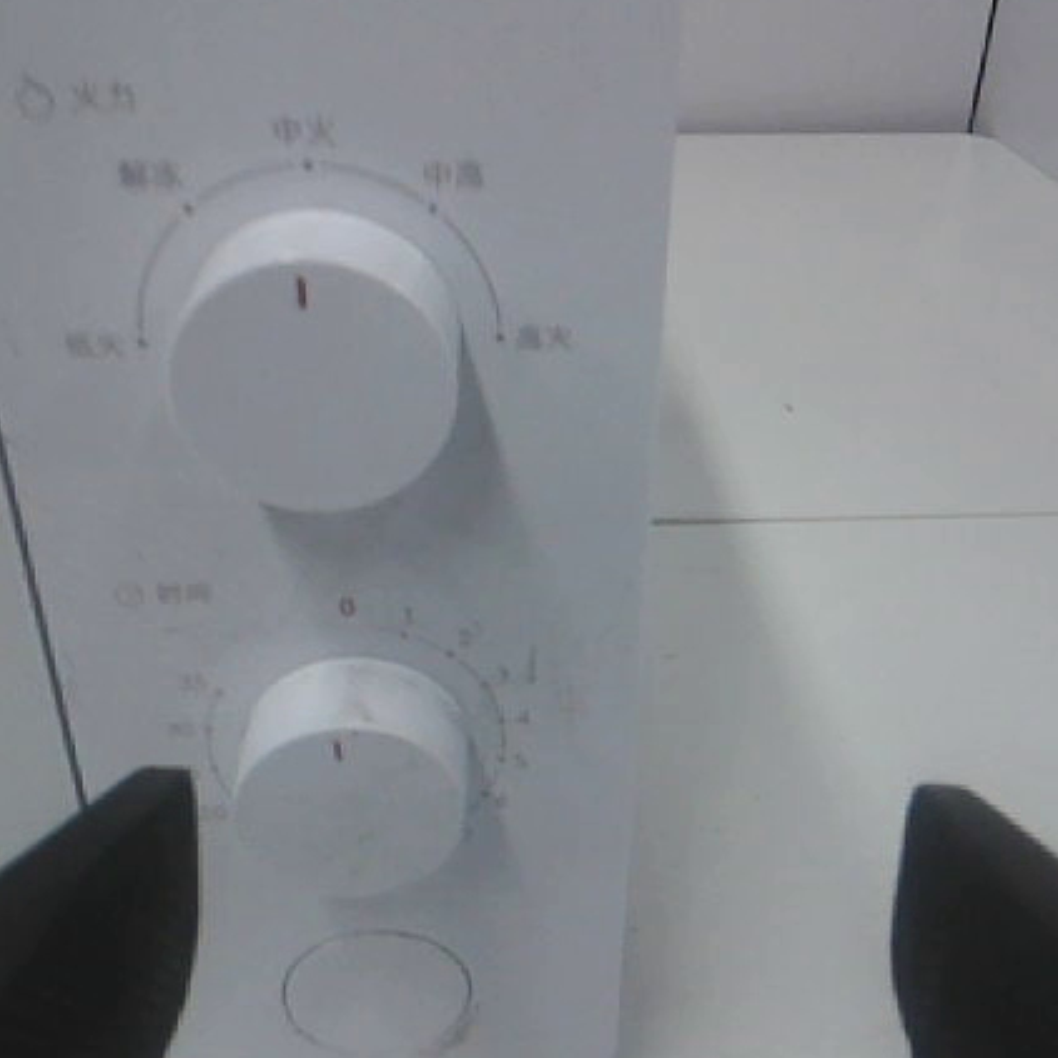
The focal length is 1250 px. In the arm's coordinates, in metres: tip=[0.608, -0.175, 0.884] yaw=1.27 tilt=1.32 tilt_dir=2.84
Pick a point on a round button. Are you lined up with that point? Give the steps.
Round button: pixel (377, 991)
Where the gripper would land if it went straight down: below the image
Gap right in the image ≈ -0.031 m
Gap up in the image ≈ 0.066 m
Image right, in the arm's axes = (cos(yaw), sin(yaw)) = (cos(1.27), sin(1.27)) = (0.296, 0.955)
Image up, in the arm's axes = (-sin(yaw), cos(yaw)) = (-0.955, 0.296)
Move = gap right * image right + gap up * image up = -0.031 * (0.296, 0.955) + 0.066 * (-0.955, 0.296) = (-0.072, -0.010) m
Goal = tip + move = (0.608, -0.175) + (-0.072, -0.010) = (0.536, -0.185) m
Length of the move = sqrt((-0.072)^2 + (-0.010)^2) = 0.073 m
Lined up (within 0.02 m)? 0.073 >= 0.02, so no
